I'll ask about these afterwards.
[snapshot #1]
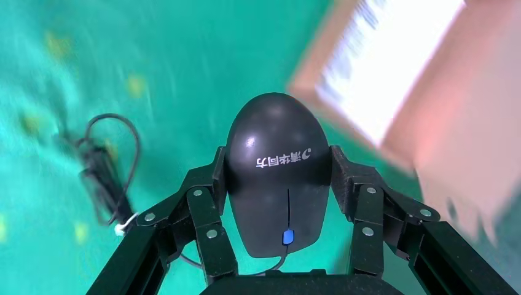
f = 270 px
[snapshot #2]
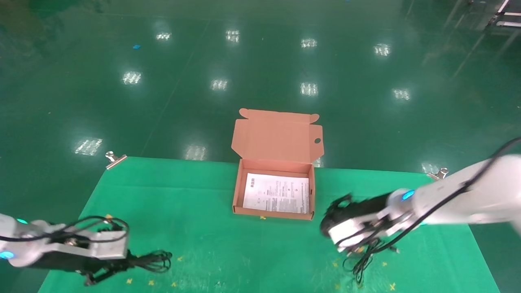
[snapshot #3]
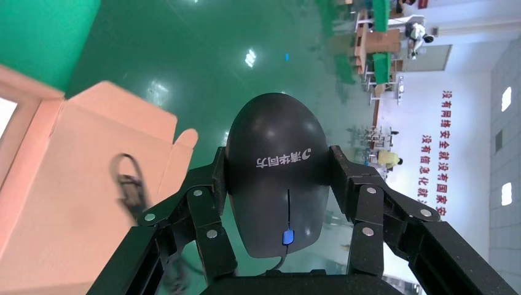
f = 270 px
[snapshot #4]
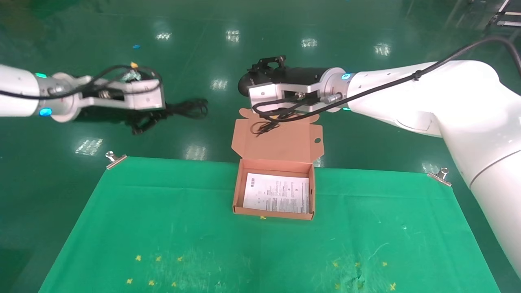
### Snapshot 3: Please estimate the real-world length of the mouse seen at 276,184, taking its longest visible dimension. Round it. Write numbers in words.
nine centimetres

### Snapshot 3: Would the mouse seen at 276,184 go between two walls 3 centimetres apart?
no

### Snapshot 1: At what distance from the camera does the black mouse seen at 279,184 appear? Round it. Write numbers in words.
fourteen centimetres

